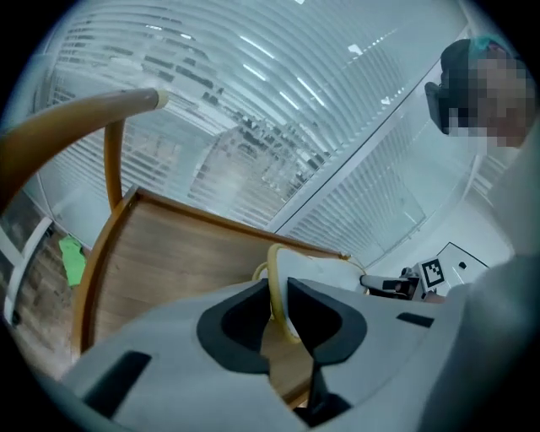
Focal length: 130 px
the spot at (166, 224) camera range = 14.6 centimetres
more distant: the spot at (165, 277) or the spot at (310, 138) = The spot at (310, 138)
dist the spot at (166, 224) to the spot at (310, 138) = 32.7 centimetres
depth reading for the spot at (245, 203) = 35.8 centimetres
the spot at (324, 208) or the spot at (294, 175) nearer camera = The spot at (294, 175)
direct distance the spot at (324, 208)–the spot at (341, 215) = 9.7 centimetres
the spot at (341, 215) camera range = 44.5 centimetres
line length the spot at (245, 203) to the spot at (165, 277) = 27.2 centimetres
